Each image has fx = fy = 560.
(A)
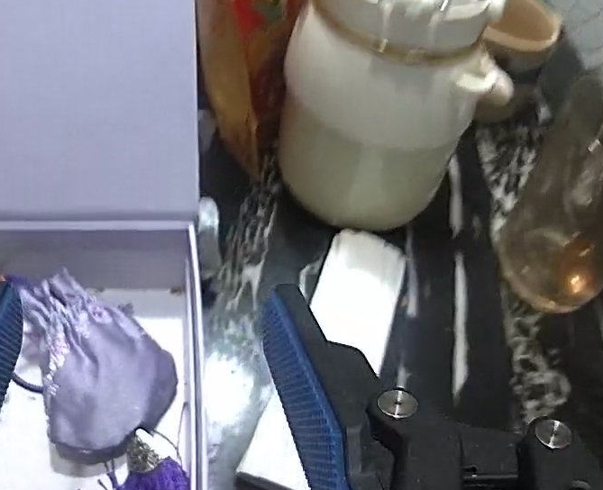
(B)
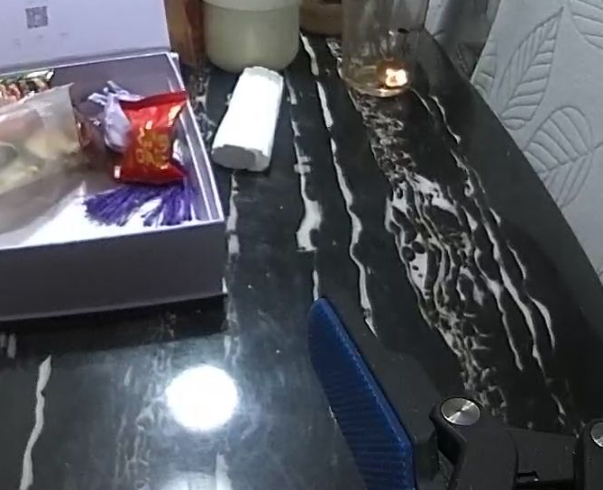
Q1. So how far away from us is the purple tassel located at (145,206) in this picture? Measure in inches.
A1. Roughly 14.8 inches

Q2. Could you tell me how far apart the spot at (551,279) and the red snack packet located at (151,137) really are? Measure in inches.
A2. Roughly 11.8 inches

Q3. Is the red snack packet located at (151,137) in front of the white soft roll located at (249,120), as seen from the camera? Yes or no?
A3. Yes

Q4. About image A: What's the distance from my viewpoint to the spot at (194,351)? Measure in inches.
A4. Roughly 8.3 inches

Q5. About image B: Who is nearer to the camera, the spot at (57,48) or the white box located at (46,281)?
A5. The white box located at (46,281)

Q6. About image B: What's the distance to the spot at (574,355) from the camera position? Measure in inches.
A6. Roughly 12.6 inches

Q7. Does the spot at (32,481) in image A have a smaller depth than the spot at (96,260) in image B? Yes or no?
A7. Yes

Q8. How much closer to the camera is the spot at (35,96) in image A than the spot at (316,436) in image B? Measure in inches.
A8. 3.1 inches

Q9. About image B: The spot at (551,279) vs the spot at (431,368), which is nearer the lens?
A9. The spot at (431,368)

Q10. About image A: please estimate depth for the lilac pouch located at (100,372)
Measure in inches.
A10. Roughly 8.1 inches

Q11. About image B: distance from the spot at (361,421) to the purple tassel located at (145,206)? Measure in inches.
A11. Roughly 12.1 inches

